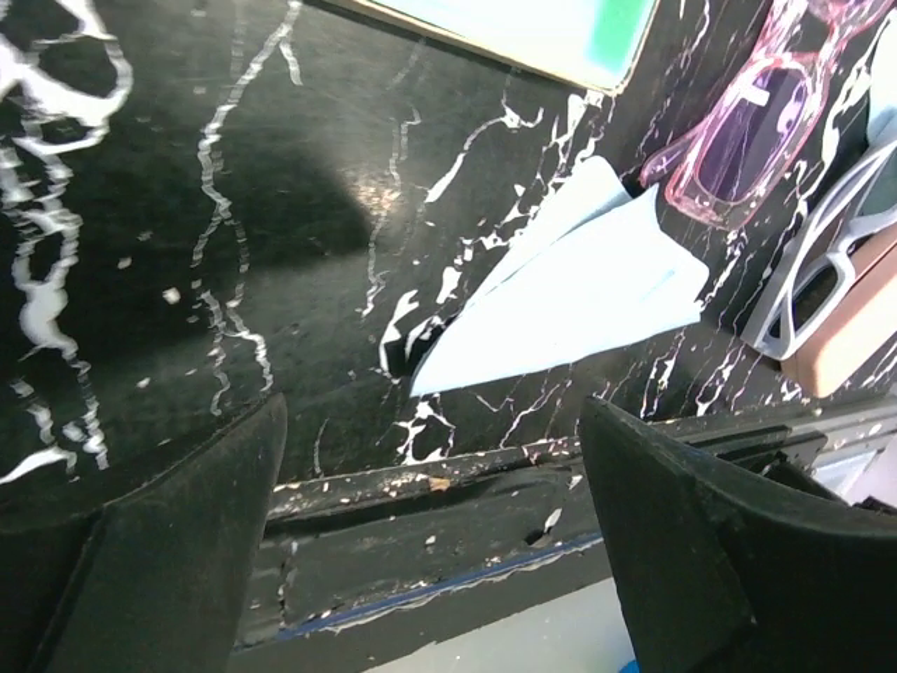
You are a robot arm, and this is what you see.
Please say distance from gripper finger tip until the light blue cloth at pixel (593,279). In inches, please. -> 4.5 inches
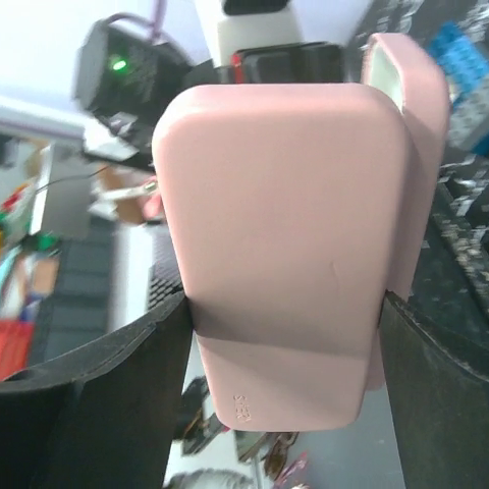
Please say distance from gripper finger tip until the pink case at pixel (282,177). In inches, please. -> 2.2 inches
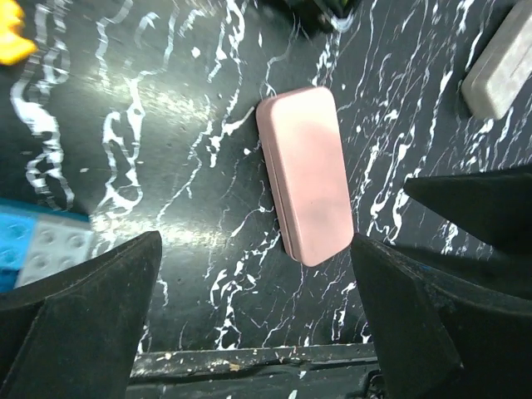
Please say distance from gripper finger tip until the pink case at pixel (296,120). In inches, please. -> 6.2 inches
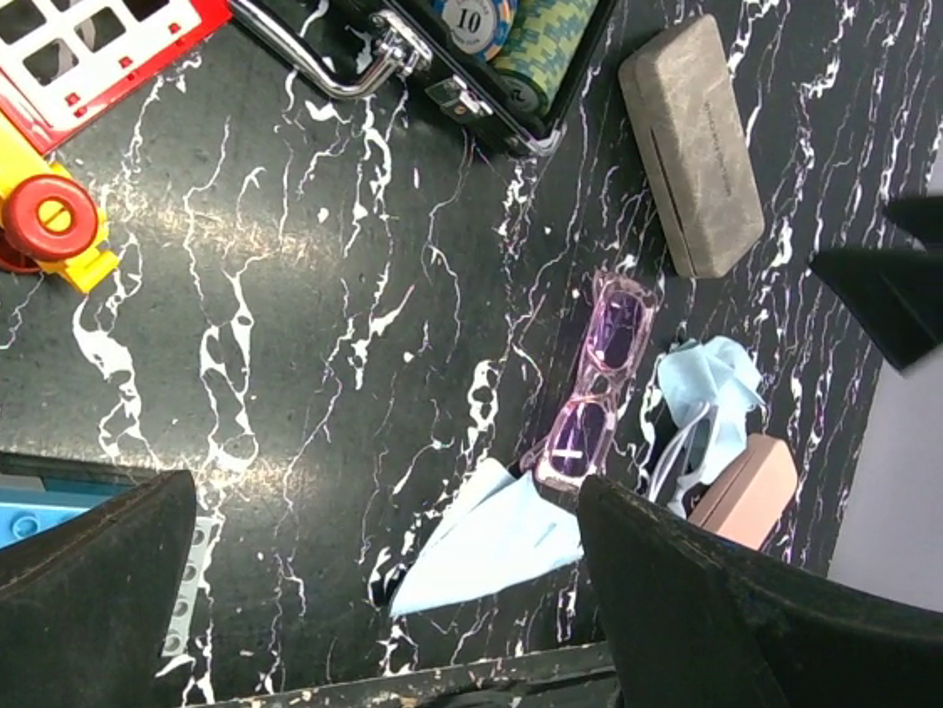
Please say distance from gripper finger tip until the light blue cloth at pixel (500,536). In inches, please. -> 11.6 inches
